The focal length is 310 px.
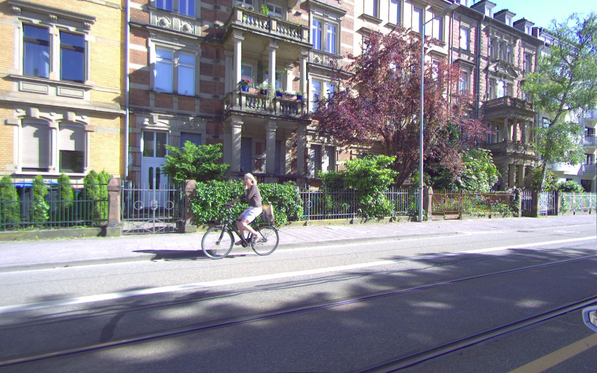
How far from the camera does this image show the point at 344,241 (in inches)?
355

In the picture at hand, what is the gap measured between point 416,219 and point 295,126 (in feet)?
25.3

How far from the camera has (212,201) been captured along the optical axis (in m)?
9.57

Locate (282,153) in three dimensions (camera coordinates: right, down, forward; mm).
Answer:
(-1023, -1921, 17223)

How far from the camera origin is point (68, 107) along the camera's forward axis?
41.4ft

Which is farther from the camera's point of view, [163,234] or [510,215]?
[510,215]

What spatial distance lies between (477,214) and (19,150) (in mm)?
21110

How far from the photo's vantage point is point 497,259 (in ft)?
22.3

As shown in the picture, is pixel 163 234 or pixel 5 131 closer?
pixel 163 234

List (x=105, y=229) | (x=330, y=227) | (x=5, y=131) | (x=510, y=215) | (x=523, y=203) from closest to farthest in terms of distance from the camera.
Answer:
(x=105, y=229) < (x=330, y=227) < (x=5, y=131) < (x=510, y=215) < (x=523, y=203)

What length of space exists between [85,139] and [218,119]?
18.7 feet

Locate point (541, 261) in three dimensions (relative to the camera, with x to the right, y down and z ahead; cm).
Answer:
(532, 154, 676)

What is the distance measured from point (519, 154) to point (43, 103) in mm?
31346

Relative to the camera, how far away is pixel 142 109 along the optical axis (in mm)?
14097

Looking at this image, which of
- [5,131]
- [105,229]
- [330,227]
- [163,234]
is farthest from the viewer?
[5,131]

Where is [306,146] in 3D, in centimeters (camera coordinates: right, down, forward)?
(31, -241, 1810)

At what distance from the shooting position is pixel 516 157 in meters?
25.2

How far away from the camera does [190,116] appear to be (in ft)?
49.3

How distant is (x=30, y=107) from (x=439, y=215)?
59.5ft

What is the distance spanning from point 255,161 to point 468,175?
42.8 feet

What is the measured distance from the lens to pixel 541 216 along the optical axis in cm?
1759

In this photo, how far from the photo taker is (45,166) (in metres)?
12.5

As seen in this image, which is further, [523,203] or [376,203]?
[523,203]
